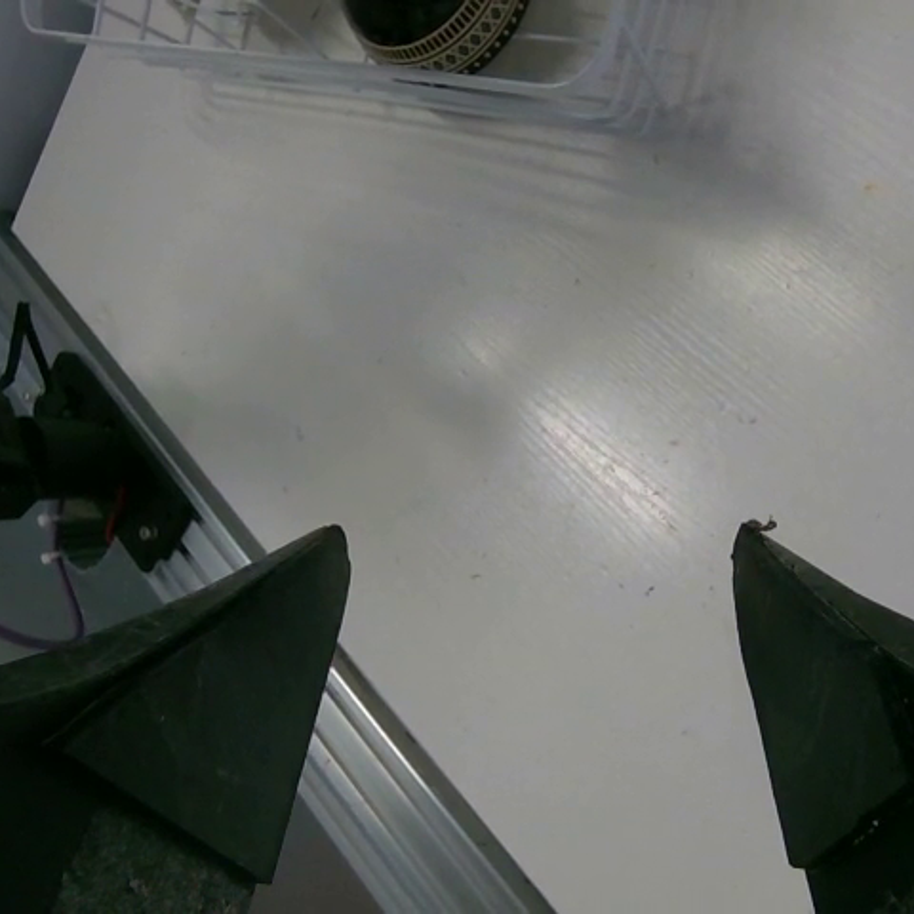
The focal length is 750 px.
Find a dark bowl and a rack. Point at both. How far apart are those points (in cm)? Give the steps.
Dark bowl: pixel (454, 37), depth ≈ 38.7 cm
Rack: pixel (614, 65), depth ≈ 40.3 cm
Difference across the image ≈ 8.4 cm
Depth difference = 40.3 − 38.7 = 1.6 cm
Distance = √(difference across the image² + depth difference²) = √(8.4² + 1.6²) = 8.6 cm
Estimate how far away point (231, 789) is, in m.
0.098
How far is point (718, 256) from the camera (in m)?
0.378
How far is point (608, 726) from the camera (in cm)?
40.8
